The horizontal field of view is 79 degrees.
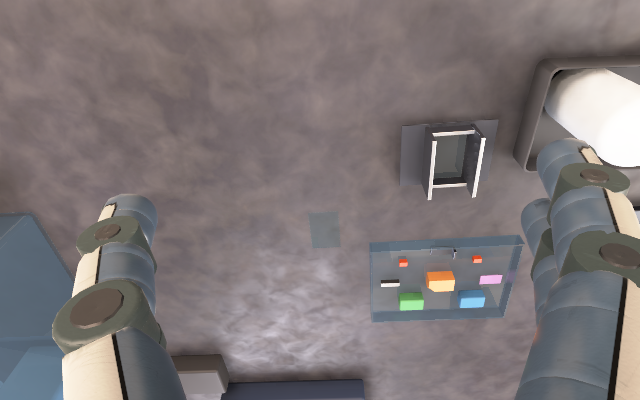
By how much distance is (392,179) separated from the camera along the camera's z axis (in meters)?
0.54

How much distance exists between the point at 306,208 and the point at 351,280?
6.51 inches

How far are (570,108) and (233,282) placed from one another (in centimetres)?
53.8

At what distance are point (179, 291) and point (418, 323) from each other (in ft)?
1.42

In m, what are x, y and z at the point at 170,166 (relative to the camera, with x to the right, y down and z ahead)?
(-0.206, -0.046, 0.535)

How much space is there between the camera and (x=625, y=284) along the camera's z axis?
0.198 feet

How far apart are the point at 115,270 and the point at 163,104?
444 mm

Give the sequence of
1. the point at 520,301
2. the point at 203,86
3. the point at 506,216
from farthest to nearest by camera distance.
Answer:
the point at 520,301, the point at 506,216, the point at 203,86

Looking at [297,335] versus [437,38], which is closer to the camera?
[437,38]

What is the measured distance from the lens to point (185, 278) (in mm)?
658

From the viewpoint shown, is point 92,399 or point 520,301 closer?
point 92,399

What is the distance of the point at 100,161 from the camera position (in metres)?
0.53

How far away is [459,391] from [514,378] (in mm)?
116

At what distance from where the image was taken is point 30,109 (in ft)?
1.61

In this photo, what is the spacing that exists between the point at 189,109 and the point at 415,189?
0.32m

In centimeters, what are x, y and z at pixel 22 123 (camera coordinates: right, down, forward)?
(-38.5, -9.9, 50.2)

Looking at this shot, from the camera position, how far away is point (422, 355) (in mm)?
769

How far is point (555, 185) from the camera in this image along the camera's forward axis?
95 millimetres

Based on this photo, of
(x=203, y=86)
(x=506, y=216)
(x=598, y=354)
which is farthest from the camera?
(x=506, y=216)

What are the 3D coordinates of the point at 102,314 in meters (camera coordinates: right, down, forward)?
(-0.042, 0.022, 0.076)

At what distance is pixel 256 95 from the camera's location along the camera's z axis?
0.47 metres

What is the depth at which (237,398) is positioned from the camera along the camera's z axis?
2.625ft
